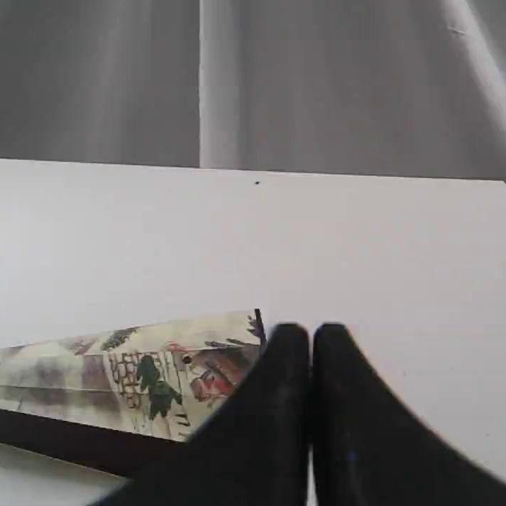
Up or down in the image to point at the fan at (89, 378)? Down.
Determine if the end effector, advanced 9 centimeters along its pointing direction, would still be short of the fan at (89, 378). Yes.
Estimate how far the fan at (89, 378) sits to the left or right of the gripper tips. Left by 12.4 centimeters.
